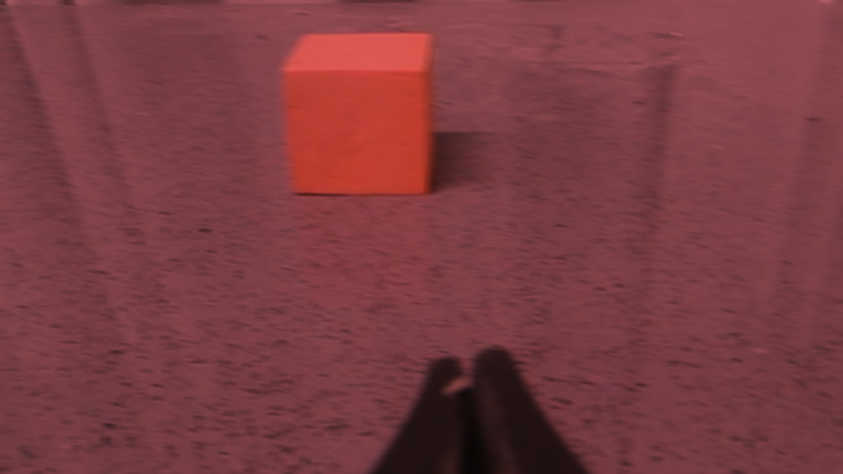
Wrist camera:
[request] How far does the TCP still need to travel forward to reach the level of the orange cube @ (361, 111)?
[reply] roughly 24.0 centimetres
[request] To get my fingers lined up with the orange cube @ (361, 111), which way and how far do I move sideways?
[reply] 5.0 centimetres to the left
